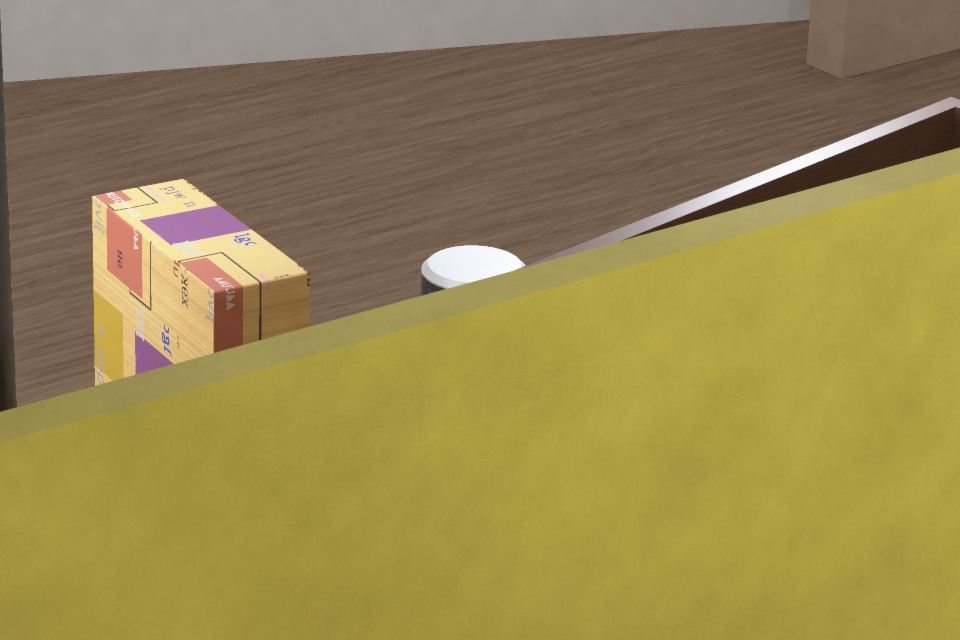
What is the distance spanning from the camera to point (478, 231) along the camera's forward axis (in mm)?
4936

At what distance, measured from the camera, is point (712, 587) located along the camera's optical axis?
4.499 feet

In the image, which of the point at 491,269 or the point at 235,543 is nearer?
the point at 235,543

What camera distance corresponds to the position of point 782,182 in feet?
7.116

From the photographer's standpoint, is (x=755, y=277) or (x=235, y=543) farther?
(x=755, y=277)

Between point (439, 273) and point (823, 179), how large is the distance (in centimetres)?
26.0

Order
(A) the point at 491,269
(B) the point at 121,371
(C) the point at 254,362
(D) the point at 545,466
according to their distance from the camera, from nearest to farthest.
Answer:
(C) the point at 254,362 → (D) the point at 545,466 → (B) the point at 121,371 → (A) the point at 491,269

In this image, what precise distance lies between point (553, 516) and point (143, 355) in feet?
2.306

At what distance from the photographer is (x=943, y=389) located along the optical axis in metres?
1.416

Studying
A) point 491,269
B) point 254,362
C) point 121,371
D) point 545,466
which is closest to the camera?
point 254,362

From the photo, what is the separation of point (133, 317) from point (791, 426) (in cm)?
68.4

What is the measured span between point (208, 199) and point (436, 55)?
3624mm

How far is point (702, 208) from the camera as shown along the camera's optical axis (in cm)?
211.5

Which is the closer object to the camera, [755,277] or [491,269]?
[755,277]

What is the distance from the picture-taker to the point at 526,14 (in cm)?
564.7

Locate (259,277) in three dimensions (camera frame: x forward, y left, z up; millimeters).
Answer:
(1889, 120, 23)

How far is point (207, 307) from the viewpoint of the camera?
1.880 meters

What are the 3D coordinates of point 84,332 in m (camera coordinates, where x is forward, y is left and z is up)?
(4.581, 0.522, -0.017)

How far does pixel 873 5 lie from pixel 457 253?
11.358ft

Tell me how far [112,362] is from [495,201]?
119.96 inches

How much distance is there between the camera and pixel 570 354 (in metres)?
1.277

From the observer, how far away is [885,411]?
139.8cm

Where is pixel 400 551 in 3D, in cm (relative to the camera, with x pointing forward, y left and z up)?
(125.9, 2.9, -8.4)
